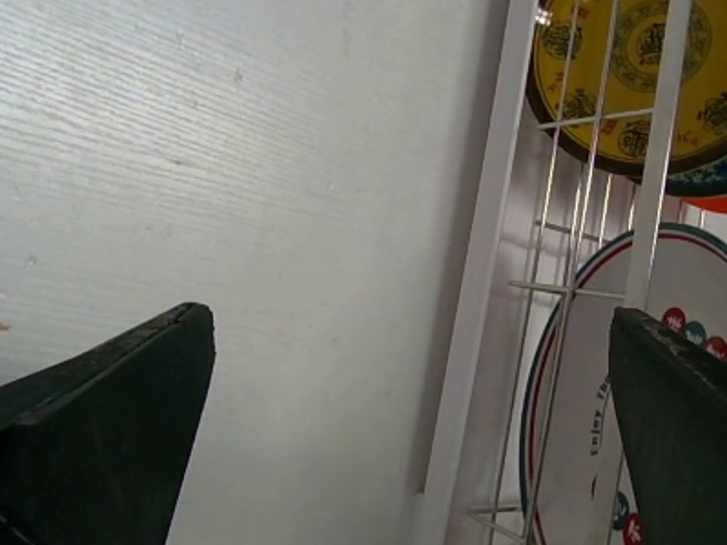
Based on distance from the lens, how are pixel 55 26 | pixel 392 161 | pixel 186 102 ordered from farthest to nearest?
pixel 392 161 → pixel 186 102 → pixel 55 26

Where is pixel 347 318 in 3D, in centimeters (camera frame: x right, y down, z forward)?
(-0.8, 2.4, 39.5)

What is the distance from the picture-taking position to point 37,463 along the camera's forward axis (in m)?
0.090

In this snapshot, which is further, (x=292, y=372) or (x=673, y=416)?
(x=292, y=372)

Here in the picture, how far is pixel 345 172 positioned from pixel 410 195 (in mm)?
45

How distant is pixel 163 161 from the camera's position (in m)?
0.337

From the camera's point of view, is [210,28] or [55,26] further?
[210,28]

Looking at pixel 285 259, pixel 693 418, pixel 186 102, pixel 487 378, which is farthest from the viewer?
pixel 487 378

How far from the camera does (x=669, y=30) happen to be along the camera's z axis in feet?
1.009

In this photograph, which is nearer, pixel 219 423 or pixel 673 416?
pixel 673 416

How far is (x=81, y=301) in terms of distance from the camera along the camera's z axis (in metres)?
0.324

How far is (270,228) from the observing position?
367mm

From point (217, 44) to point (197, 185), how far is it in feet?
0.223

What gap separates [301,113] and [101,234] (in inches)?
4.52

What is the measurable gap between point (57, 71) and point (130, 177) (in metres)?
0.053

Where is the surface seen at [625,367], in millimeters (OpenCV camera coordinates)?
(50, 18, 132)

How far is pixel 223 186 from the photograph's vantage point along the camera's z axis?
1.156ft

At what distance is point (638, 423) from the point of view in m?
0.124

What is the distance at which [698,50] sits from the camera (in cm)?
35.9

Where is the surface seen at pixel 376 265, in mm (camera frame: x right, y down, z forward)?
(8, -4, 401)

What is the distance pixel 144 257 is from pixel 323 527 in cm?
17.6

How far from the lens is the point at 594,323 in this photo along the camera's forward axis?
366 millimetres

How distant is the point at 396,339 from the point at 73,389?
12.52 inches
